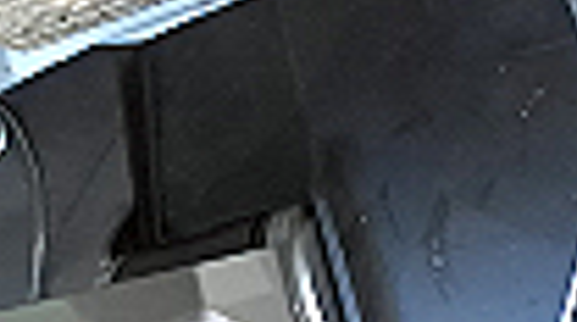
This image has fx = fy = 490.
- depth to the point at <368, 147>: 40.8 centimeters
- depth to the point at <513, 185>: 36.1 centimeters
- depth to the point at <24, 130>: 55.4 centimeters
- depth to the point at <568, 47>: 36.7 centimeters
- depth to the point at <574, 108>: 35.7 centimeters
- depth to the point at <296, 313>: 31.1 centimeters
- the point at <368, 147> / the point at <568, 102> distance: 15.6 centimeters
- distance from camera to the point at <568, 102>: 35.9 centimeters
